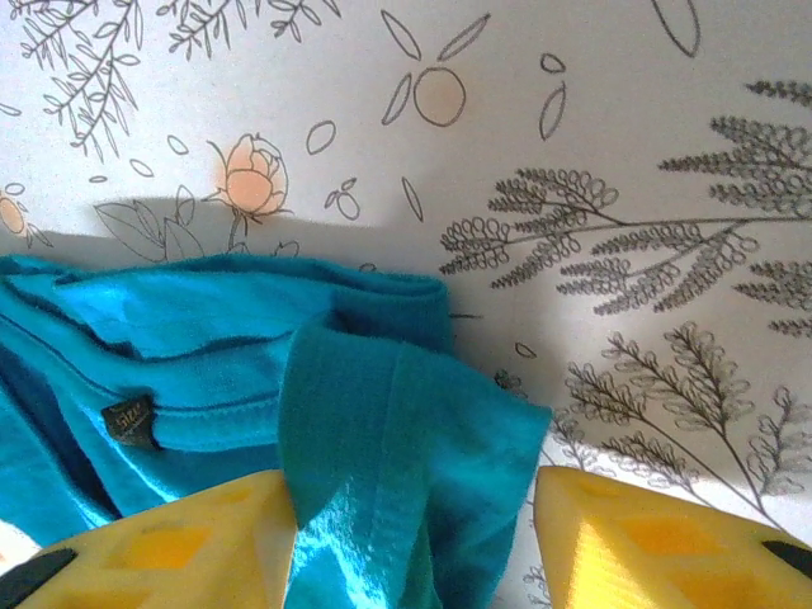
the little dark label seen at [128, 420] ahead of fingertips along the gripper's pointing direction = 3.6 centimetres.
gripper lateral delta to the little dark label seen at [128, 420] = Left 7.5 centimetres.
